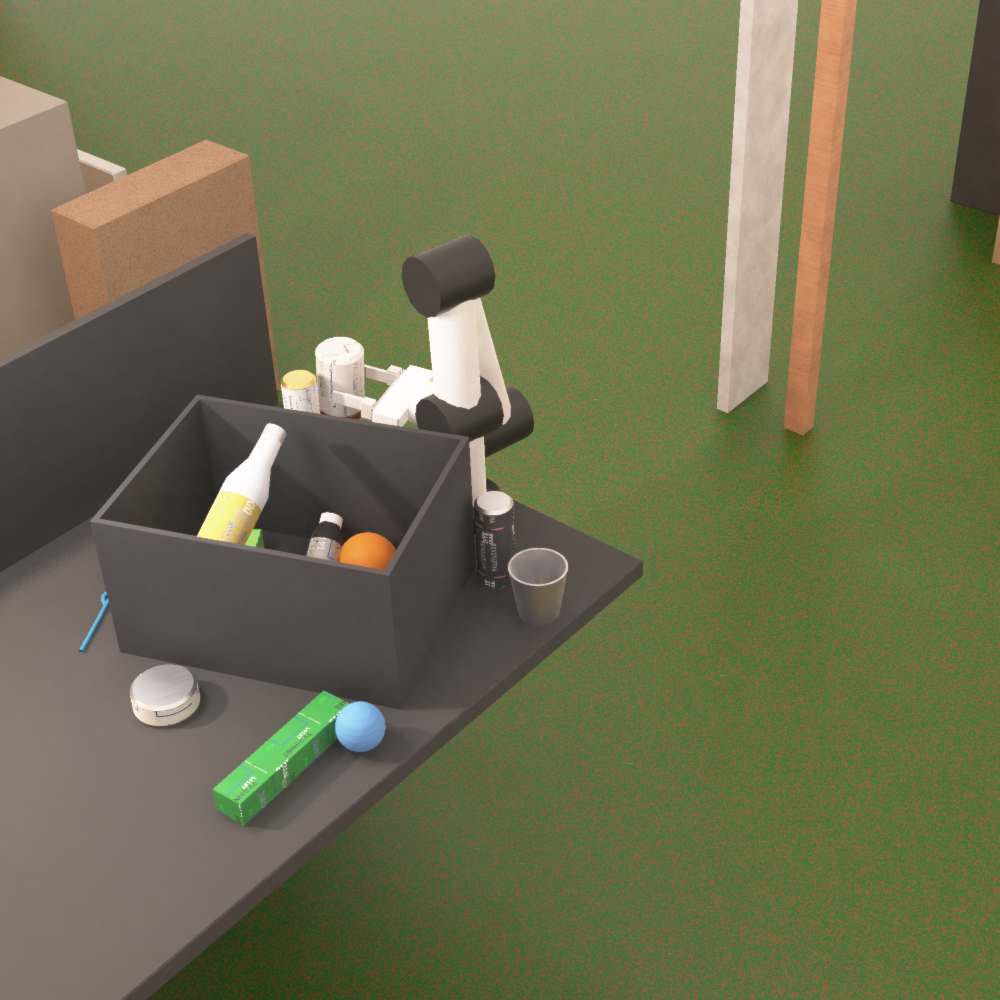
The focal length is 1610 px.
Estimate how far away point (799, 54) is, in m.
5.48
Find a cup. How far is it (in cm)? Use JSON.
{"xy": [538, 584], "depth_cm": 210.6}
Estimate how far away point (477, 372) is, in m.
2.21
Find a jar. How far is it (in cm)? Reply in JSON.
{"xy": [339, 374], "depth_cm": 244.4}
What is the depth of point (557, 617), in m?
2.17
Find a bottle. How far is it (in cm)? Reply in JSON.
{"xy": [244, 492], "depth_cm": 208.3}
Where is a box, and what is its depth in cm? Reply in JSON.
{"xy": [279, 760], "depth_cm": 192.4}
